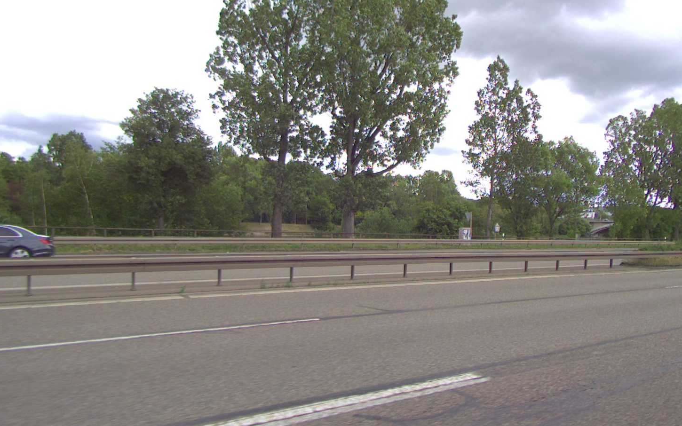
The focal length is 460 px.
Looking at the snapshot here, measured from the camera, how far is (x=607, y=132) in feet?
248

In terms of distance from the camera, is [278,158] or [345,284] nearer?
[345,284]

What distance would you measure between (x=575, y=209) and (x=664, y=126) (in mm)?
19205

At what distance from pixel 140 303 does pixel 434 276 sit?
8.48 metres

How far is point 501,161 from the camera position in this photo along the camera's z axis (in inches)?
1978

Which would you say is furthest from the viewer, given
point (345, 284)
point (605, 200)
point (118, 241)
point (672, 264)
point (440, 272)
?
point (605, 200)

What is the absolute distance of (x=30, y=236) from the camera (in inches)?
663

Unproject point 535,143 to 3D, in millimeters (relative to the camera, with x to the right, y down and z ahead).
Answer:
(21397, -7373, 51024)

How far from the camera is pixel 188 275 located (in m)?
12.7

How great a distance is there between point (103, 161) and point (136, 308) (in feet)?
106

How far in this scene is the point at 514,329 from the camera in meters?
6.80

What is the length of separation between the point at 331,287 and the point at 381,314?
3.38 m

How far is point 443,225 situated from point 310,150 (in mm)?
15271

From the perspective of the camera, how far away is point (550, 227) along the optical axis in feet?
193

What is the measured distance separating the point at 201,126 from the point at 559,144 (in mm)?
43449

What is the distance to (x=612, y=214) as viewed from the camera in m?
66.7

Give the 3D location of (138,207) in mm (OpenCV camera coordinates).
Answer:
(-16860, -469, 38950)

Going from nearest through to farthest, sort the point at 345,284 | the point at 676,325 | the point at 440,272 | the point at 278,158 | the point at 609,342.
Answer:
1. the point at 609,342
2. the point at 676,325
3. the point at 345,284
4. the point at 440,272
5. the point at 278,158

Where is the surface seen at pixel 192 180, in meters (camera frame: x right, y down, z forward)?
(-10.30, -2.16, 32.45)

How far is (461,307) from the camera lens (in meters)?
8.67

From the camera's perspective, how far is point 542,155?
53.5 metres

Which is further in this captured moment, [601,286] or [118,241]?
[118,241]

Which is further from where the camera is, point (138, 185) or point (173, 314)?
point (138, 185)
